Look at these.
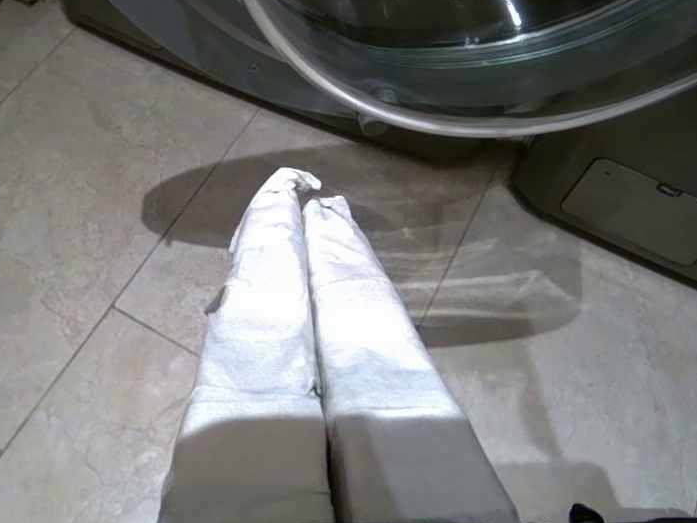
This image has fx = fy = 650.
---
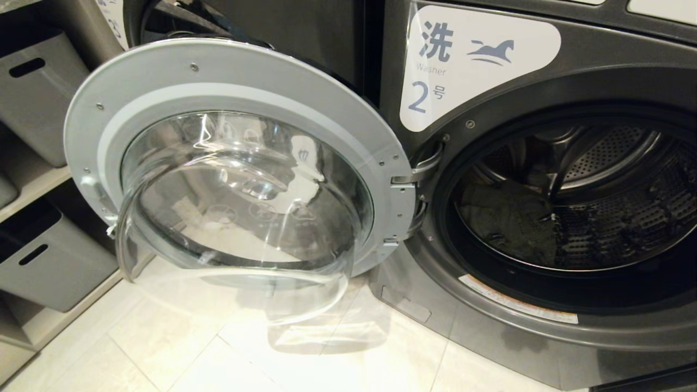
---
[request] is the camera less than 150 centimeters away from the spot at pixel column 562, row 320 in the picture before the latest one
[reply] Yes
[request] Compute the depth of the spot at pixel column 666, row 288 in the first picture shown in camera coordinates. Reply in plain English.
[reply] Looking through the camera, the spot at pixel column 666, row 288 in the first picture shown is about 89.6 centimeters away.
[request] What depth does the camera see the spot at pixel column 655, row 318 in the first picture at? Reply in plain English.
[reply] The estimated depth of the spot at pixel column 655, row 318 in the first picture from the camera is 87.4 centimeters.
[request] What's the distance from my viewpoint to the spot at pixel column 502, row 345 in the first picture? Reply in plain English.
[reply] The z-distance from the camera to the spot at pixel column 502, row 345 in the first picture is 83.0 centimeters.
